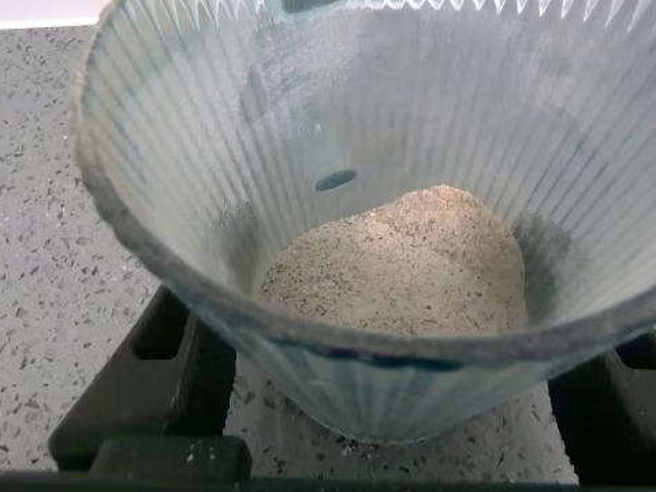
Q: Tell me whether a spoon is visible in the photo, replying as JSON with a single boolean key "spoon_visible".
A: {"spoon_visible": false}
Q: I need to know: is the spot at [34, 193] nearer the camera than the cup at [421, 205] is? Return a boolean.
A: false
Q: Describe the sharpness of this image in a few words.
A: Slightly soft and grainy
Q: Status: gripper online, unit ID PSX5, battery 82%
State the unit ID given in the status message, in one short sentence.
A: The unit ID is PSX5.
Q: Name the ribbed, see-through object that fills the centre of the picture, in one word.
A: Cup
